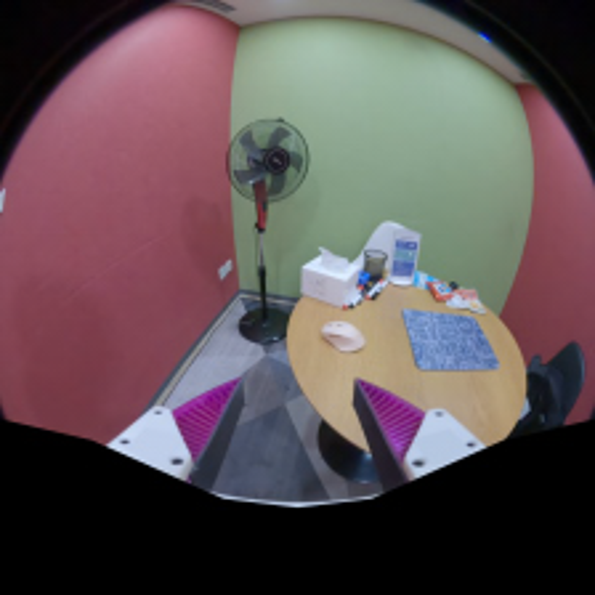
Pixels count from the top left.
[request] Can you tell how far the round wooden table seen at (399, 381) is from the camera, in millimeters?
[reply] Depth: 450 mm.
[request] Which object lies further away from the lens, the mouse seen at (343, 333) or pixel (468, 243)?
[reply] Pixel (468, 243) is further.
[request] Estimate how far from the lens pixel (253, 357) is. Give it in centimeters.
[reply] That's 145.7 cm.
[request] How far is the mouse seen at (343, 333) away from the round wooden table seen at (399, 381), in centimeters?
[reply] roughly 17.2 cm
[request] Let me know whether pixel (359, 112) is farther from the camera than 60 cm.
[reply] Yes
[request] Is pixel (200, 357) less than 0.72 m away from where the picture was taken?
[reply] No
